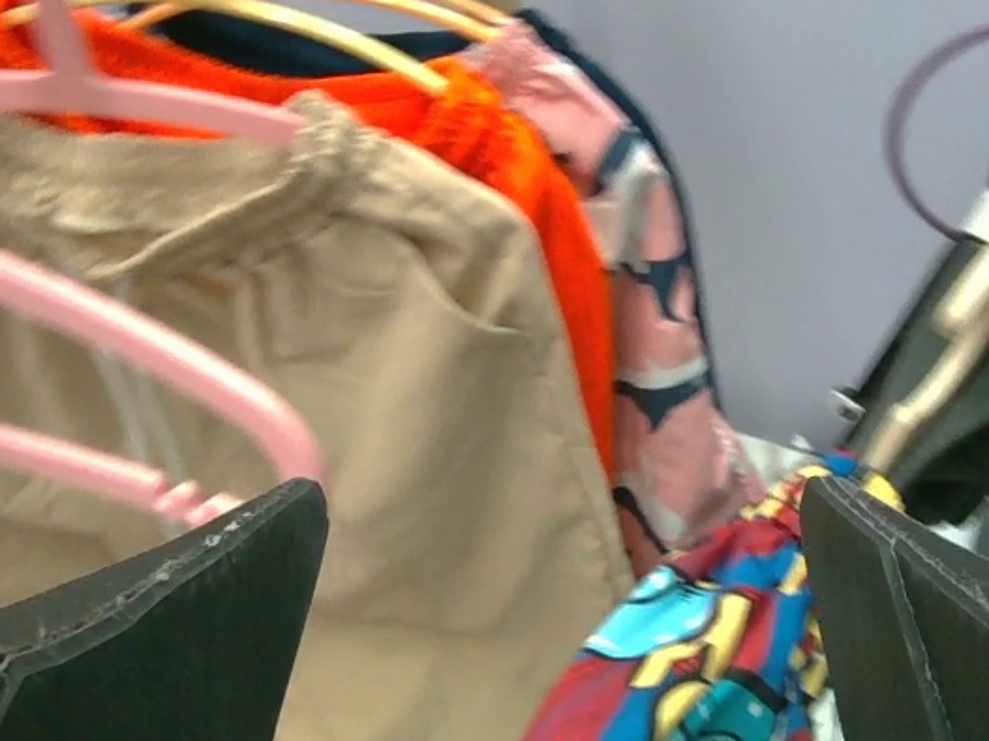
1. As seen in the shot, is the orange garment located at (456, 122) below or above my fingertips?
Above
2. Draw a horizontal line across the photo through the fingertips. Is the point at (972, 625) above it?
No
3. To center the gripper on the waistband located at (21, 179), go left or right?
Left
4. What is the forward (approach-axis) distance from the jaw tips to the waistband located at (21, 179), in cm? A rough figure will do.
26cm
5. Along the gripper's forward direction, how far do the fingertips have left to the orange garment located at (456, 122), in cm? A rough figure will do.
29cm
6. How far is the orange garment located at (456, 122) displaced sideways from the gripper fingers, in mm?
67mm left
